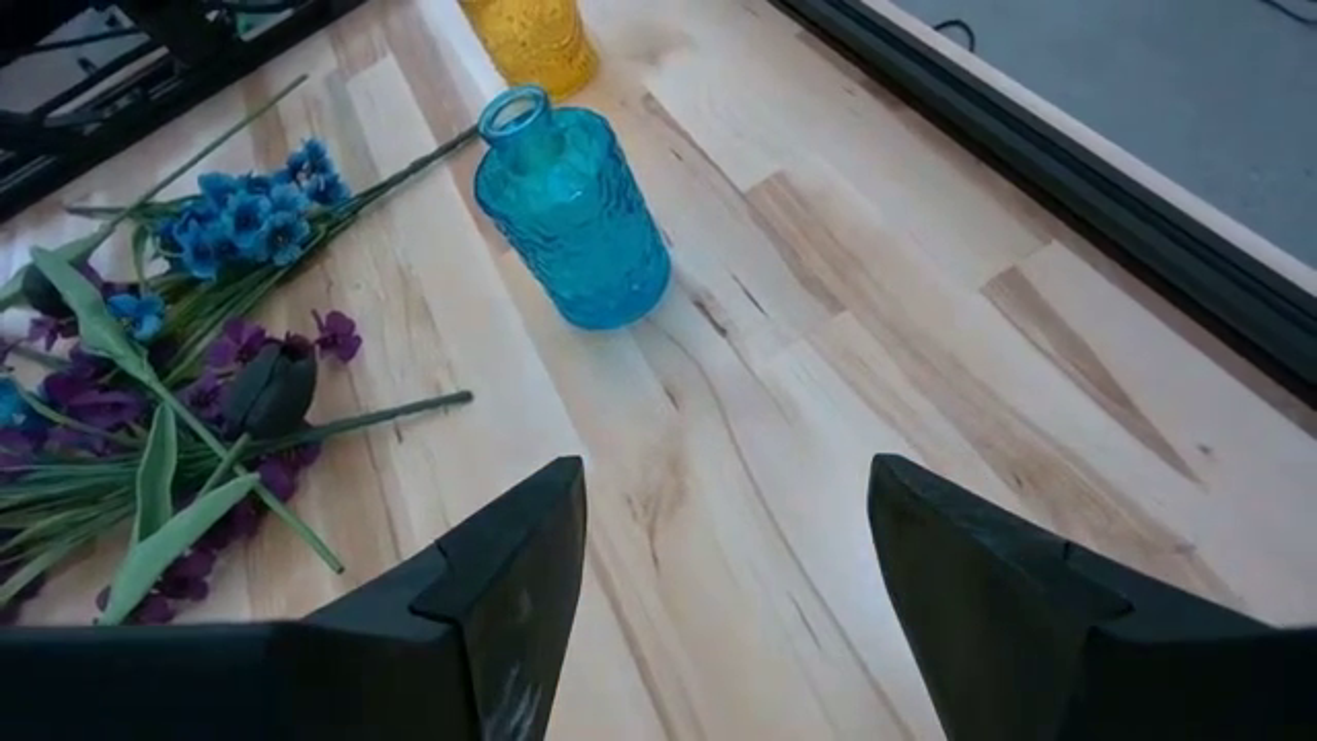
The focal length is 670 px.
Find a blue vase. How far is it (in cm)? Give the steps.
Position in the image: (575, 217)
Opposite edges: (506, 90), (624, 326)
Size in pixels = sqrt((624 - 506)**2 + (326 - 90)**2) = 264 px
Real size ~ 11.7 cm
Depth = focal length * real size / size in pixels = 670 * 11.7 / 264 = 29.7 cm
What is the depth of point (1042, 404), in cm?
25.5
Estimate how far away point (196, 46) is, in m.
0.556
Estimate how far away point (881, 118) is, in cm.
35.3
